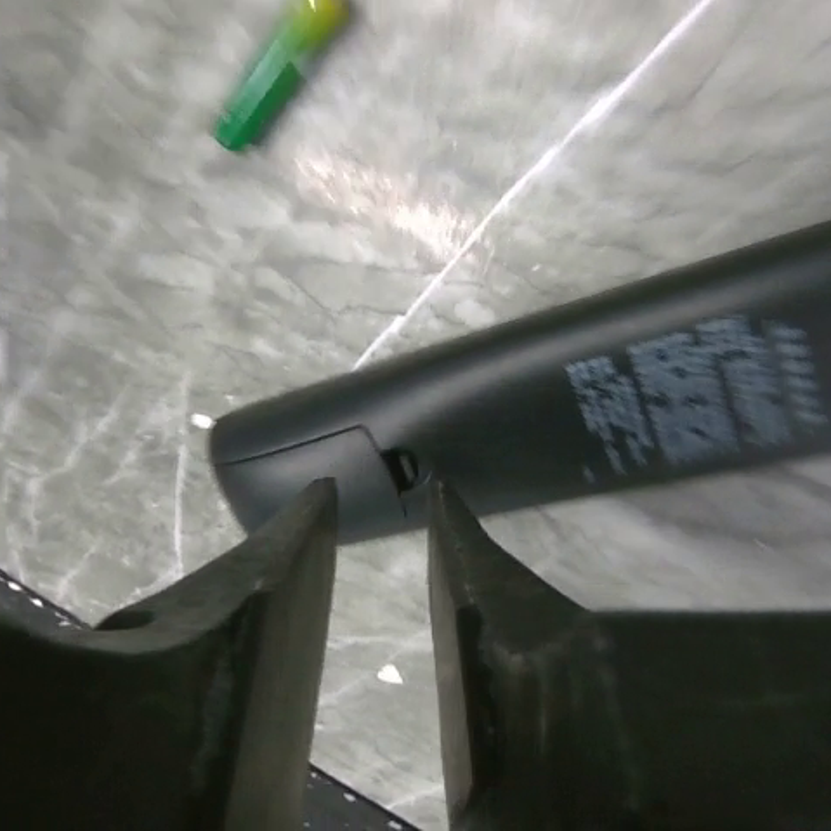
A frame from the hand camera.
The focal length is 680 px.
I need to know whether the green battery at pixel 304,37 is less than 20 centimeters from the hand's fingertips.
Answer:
Yep.
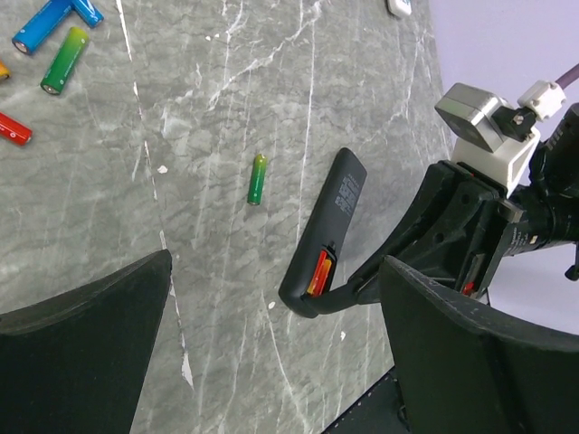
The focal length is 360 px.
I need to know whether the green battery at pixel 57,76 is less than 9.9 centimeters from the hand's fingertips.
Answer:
Nope.
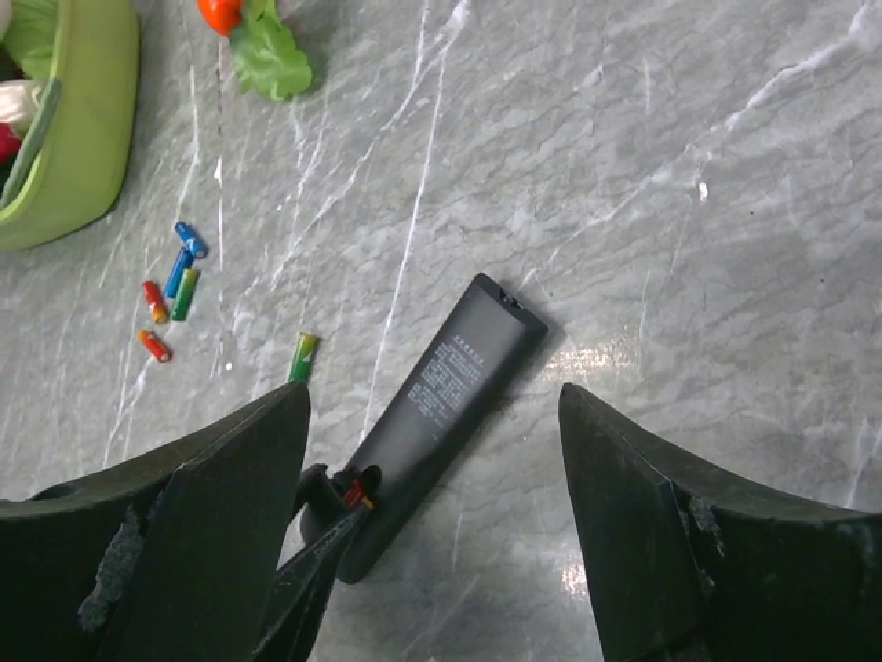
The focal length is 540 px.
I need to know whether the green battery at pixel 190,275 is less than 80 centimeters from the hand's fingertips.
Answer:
Yep.
